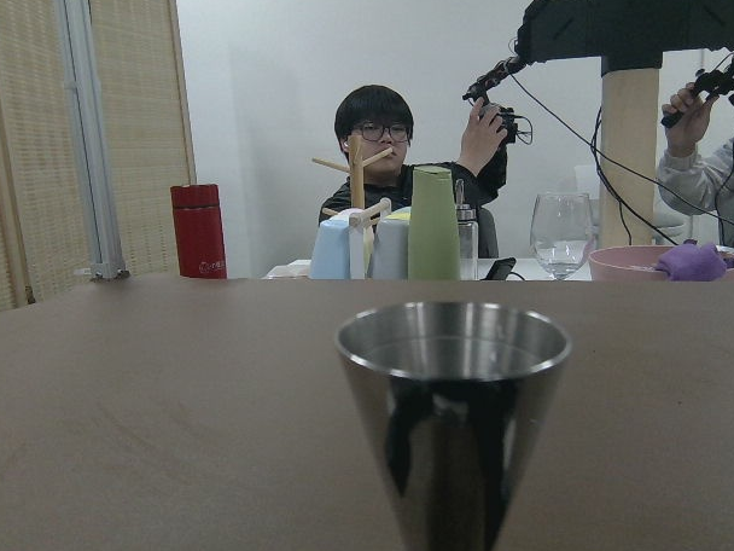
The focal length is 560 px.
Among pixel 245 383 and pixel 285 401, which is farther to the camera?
pixel 245 383

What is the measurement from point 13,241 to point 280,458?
3.653 feet

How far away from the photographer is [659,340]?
1.427ft

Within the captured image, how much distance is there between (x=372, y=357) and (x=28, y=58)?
1397 millimetres

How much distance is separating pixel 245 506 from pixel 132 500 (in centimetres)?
5.6

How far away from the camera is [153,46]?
1.707 meters

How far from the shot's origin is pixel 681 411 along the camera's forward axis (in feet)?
1.055

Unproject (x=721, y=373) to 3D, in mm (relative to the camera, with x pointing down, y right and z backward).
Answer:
(65, 235, -369)

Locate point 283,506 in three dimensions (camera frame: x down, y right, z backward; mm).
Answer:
(104, -38, -254)

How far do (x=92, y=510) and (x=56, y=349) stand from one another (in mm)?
273

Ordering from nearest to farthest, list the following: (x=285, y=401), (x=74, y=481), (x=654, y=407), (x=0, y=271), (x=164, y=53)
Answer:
(x=74, y=481) → (x=654, y=407) → (x=285, y=401) → (x=0, y=271) → (x=164, y=53)

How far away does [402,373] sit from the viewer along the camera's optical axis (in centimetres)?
9.5

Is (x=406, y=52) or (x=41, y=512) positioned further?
(x=406, y=52)

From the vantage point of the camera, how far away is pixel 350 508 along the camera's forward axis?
0.250m

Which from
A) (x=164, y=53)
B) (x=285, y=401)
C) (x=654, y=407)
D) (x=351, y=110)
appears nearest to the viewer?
(x=654, y=407)

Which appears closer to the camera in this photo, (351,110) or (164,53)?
(351,110)

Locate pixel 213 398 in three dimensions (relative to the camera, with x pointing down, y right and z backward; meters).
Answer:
(0.082, -0.102, -0.375)

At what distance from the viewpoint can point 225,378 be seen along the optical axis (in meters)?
0.408

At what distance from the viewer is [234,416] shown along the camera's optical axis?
347 mm

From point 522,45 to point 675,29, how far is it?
288 mm

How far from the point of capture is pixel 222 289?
2.230 ft

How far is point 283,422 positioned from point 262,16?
99.61 inches

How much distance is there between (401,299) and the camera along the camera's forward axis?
0.599 meters
